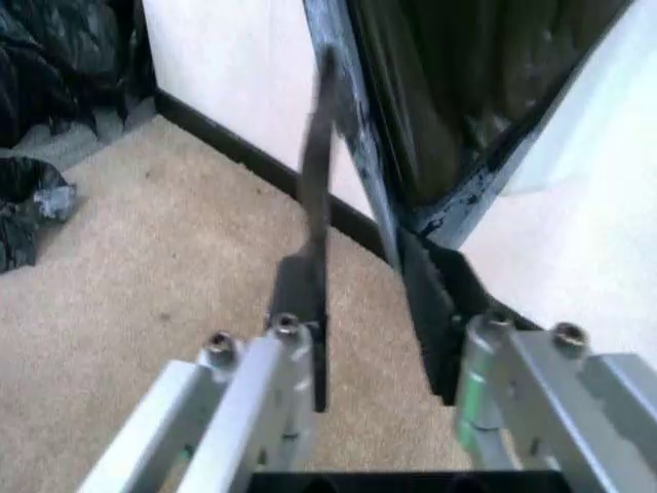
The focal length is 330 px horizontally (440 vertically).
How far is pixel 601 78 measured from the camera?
0.357 metres

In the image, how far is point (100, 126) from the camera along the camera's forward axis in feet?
2.385
